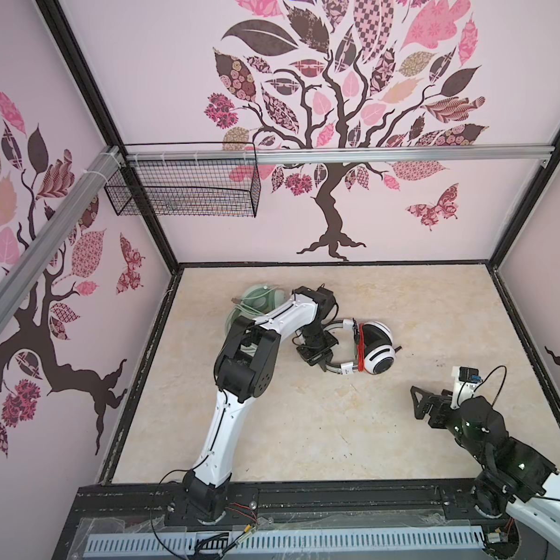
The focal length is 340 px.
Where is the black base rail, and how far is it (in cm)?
(110, 506), 76.8 cm
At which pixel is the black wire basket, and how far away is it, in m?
(232, 188), 0.810 m
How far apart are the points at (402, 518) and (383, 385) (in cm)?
31.1
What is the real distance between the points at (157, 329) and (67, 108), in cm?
64.2
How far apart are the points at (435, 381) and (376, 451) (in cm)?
26.3
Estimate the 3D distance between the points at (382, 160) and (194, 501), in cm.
95.7
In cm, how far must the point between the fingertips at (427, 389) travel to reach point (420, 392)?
7.9
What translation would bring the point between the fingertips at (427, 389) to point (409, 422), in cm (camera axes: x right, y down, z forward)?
-2.6, 10.0, 6.0
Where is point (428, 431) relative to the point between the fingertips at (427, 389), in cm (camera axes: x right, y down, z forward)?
1.7, 11.9, 4.2
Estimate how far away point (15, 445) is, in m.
0.618
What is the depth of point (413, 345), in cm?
102.1
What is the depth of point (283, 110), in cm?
86.4
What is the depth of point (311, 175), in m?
1.015
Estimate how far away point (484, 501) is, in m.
0.666
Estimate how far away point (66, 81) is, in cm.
75.3
